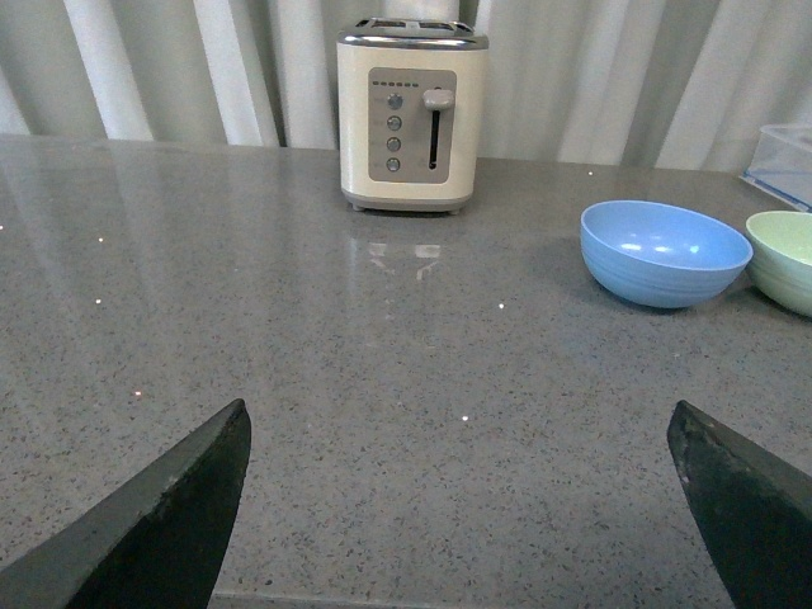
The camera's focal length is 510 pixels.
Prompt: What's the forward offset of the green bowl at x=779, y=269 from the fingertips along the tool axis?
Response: 292 millimeters

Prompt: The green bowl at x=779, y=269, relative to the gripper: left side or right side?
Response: Right

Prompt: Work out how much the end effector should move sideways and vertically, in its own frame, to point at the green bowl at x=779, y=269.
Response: Right by 296 millimeters, down by 104 millimeters

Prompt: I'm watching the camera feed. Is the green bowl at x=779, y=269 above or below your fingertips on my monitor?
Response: Above

